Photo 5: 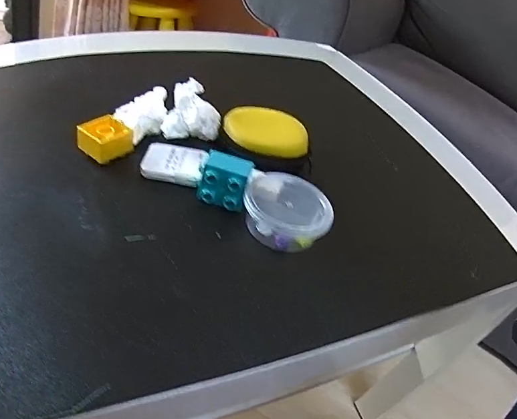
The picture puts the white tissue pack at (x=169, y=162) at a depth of 11.9 inches.
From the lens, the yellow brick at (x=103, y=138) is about 11.4 inches away.
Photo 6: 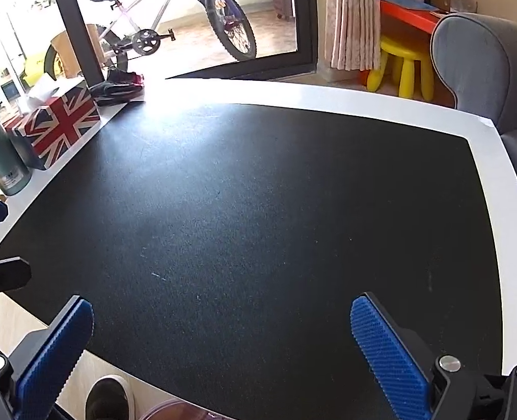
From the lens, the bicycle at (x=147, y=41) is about 55.1 inches away.
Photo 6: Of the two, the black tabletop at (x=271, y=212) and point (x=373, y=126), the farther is point (x=373, y=126).
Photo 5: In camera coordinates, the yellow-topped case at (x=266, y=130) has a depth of 13.1 inches.
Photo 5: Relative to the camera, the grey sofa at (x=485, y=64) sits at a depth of 39.5 inches.
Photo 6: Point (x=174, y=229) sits 13.6 inches from the camera.
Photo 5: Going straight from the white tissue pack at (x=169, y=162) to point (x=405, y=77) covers 24.6 inches.
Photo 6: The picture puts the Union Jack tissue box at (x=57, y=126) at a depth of 17.9 inches.
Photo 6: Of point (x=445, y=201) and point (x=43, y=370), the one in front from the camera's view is point (x=43, y=370).
